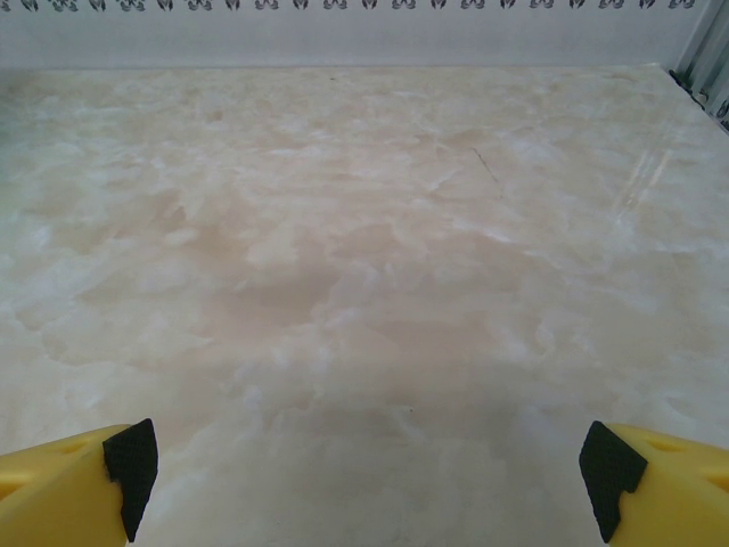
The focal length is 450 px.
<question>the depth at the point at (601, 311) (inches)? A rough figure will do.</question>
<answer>Approximately 8 inches.</answer>
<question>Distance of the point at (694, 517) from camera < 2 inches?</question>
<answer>No.</answer>
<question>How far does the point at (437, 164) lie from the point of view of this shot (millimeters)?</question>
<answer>Approximately 292 millimeters.</answer>
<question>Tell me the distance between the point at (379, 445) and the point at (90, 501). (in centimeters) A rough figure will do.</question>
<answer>Approximately 11 centimeters.</answer>
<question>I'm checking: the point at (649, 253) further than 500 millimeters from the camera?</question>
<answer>No.</answer>
